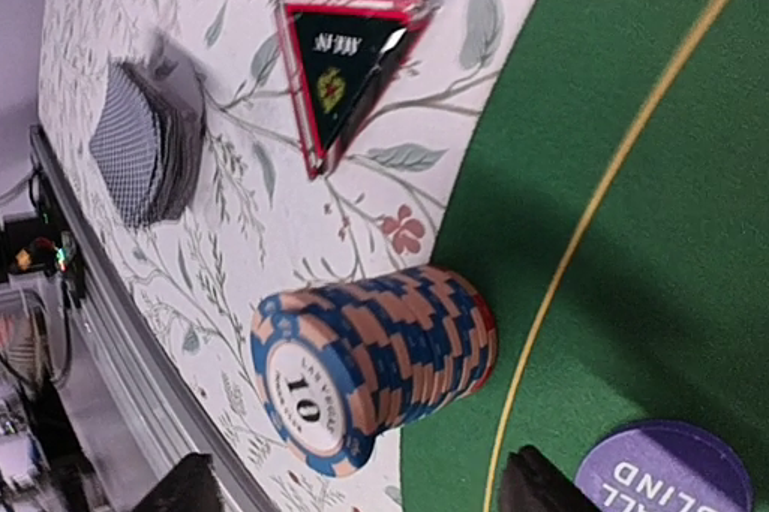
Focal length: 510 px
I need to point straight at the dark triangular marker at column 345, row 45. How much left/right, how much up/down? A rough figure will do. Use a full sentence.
Aiming the tool tip at the dark triangular marker at column 345, row 45 without moving forward requires 3 millimetres to the left and 70 millimetres up.

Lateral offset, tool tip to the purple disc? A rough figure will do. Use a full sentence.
The lateral move that lines the hand up with the purple disc is 71 millimetres to the right.

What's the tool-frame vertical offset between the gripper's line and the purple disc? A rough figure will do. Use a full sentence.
Viewed through the wrist-mounted camera, the purple disc is displaced vertically from the gripper's boresight by 8 millimetres down.

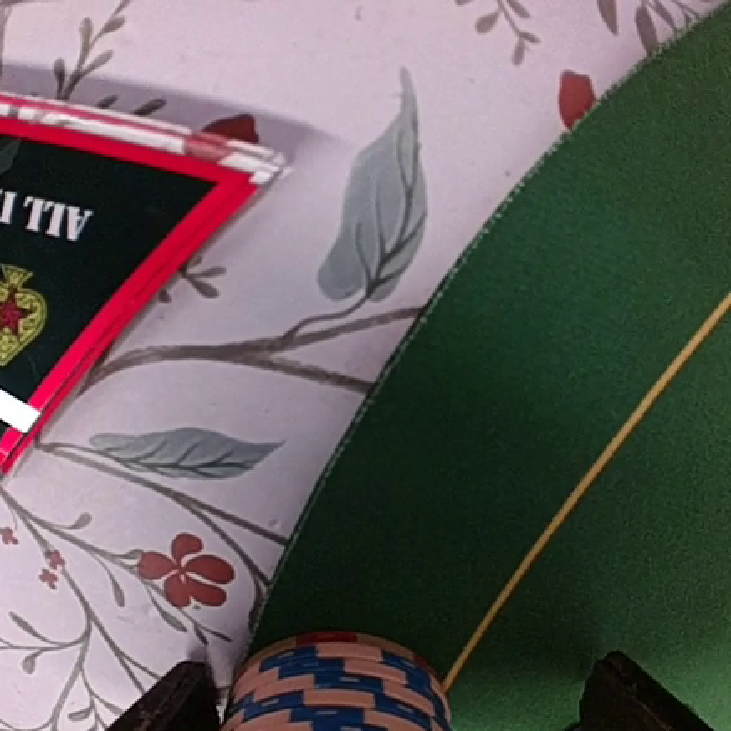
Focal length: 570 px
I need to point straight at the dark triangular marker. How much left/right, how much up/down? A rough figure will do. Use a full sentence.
Aiming the tool tip at the dark triangular marker without moving forward requires 48 millimetres to the left and 82 millimetres up.

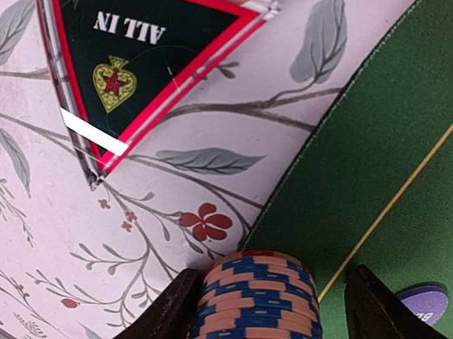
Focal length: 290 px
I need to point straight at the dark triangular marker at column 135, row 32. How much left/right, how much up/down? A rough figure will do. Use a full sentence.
Aiming the tool tip at the dark triangular marker at column 135, row 32 without moving forward requires 34 millimetres to the left and 82 millimetres up.

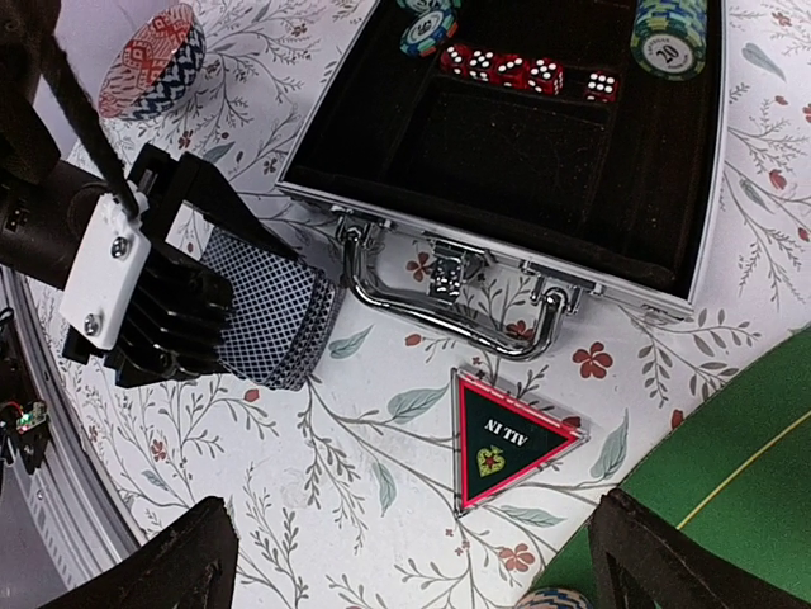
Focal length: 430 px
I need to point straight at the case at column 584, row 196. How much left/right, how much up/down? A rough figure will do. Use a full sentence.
Aiming the tool tip at the case at column 584, row 196 without moving forward requires 81 millimetres to the right and 53 millimetres up.

